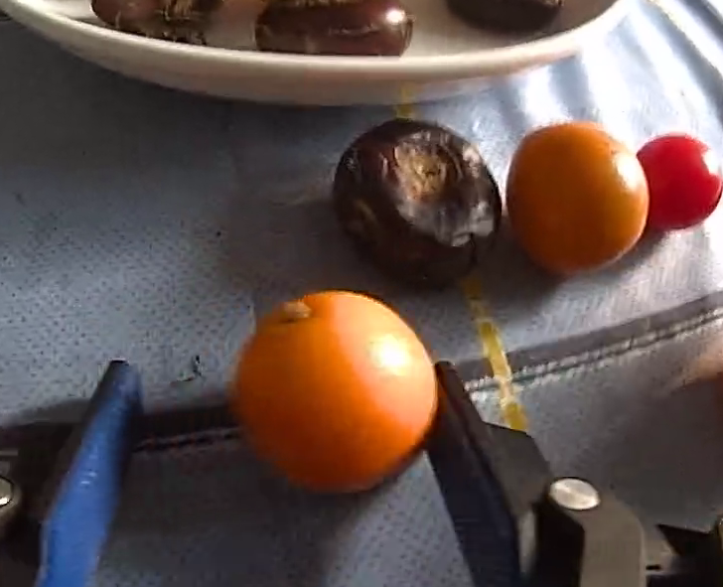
How far is the spot at column 642, row 135 from me, looking through this camera, in inches? Spell it out.
=> eight inches
If I'm looking through this camera, how far away is the spot at column 431, row 108, in inches? Spell it out.
=> seven inches
Quick one: depth of the spot at column 328, row 252, in inches? Spell it out.
=> six inches
